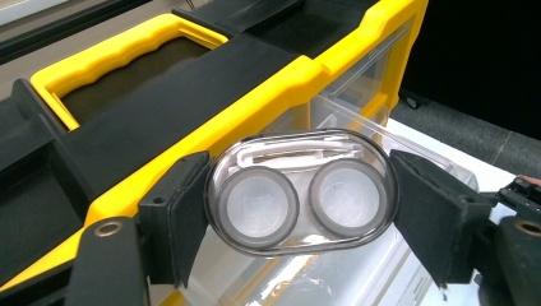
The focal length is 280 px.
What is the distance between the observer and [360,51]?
17.3 centimetres

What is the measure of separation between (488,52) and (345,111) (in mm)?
1205

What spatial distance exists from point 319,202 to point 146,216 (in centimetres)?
5.2

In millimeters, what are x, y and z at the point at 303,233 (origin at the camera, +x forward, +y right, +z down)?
(91, 11, 27)

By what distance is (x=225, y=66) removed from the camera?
158 millimetres

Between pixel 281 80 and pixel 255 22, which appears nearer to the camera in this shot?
pixel 281 80

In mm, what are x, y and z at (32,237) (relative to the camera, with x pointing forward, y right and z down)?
(108, -94, 33)

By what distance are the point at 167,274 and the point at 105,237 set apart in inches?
0.74

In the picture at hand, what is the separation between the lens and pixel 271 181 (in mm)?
91

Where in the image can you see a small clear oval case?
(300, 191)

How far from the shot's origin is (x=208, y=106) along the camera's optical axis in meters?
0.14

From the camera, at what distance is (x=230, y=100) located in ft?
0.45

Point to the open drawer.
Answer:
(383, 254)

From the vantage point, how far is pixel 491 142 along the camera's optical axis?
1254mm

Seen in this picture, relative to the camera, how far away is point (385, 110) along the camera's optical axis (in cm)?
28.8

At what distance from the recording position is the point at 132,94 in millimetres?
175

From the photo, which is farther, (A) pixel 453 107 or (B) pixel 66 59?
(A) pixel 453 107

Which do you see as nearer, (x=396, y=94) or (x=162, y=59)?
(x=162, y=59)

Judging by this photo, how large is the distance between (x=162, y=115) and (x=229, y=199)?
0.224 feet
